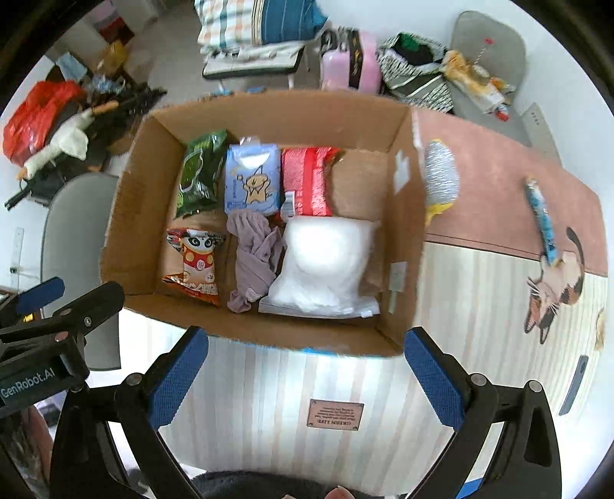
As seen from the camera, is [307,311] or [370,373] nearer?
[307,311]

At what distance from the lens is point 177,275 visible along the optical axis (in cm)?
24.5

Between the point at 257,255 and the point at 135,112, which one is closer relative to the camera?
the point at 257,255

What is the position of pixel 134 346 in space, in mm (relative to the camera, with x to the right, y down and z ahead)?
(-291, 150, 306)

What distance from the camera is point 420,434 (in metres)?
0.26

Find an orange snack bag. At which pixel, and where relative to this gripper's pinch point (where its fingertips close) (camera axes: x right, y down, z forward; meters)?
(193, 264), offset (-0.129, -0.030, 0.122)

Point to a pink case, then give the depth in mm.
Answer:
[345, 61], 620 mm

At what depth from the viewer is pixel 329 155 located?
0.27 m

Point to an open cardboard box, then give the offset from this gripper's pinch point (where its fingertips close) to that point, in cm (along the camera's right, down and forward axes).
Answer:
(138, 214), offset (-22.5, -9.6, 12.8)

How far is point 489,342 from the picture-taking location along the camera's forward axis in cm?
26.0

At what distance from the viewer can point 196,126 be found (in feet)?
0.88

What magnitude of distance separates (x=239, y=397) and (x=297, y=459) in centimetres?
14.0

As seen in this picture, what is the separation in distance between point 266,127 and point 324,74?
701 mm

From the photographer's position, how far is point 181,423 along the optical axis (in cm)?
28.6

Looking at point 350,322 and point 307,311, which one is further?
point 350,322

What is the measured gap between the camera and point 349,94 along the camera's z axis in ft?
0.67

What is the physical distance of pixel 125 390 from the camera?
0.175 ft

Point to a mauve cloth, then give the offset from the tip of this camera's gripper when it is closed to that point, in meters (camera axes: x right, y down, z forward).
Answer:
(253, 257), offset (-0.057, -0.038, 0.124)

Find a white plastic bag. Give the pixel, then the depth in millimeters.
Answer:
(322,264), 232 millimeters

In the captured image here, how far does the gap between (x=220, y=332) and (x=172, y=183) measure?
0.841ft

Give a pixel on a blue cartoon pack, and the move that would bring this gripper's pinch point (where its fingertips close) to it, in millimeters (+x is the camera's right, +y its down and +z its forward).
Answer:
(251,180), offset (-68, -137, 154)

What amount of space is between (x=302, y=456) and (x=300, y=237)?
0.32 m

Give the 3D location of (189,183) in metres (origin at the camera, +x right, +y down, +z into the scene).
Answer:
(-0.150, -0.098, 0.269)
